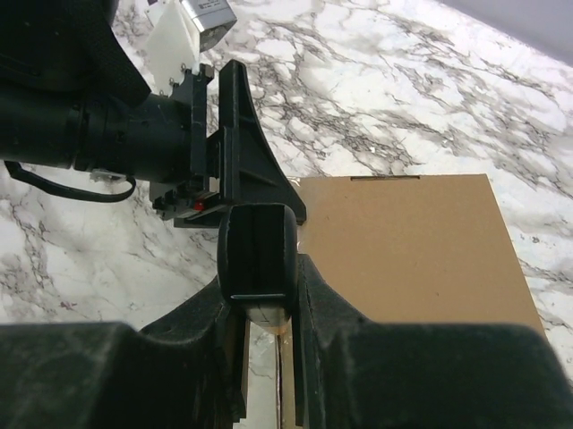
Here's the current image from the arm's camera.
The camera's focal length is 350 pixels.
[request] From the camera, how far is the surface at (75, 124)?
[reply] 0.183 m from the camera.
[request] is the camera less than 0.2 m away from the surface at (171, 201)
Return a boolean.
[reply] false
[request] What is the distance between the camera and the surface at (433, 206)?
[reply] I'd say 0.282 m.
[request] Could you work out the distance between the surface at (119, 138) and the surface at (75, 124)?
[reply] I get 0.022 m.
[request] Depth of the surface at (251, 315) from the viewer?
[reply] That's 0.102 m.
[request] Estimate, in the real 3D scene, the distance from the surface at (251, 315) to the surface at (466, 302).
[reply] My estimate is 0.205 m.
[request] I need to know if the surface at (451, 46) is closer than 0.79 m to the camera. Return a boolean.
[reply] true
[request] Please estimate how far the surface at (433, 206) lies from the surface at (451, 46).
[reply] That's roughly 0.323 m.
